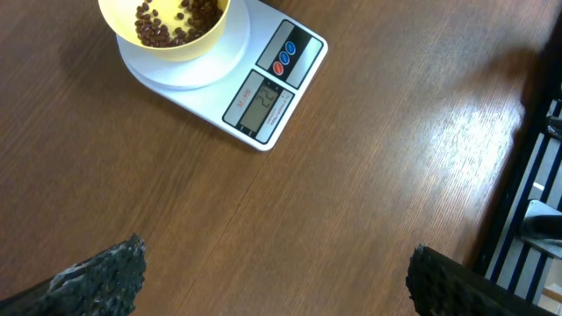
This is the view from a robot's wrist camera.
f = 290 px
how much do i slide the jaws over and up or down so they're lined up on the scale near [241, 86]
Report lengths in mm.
44mm to the left, 6mm up.
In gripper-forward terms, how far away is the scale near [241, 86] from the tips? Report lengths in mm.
243mm.
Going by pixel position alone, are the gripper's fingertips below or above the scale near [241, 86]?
Below.
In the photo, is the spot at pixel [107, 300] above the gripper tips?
No.
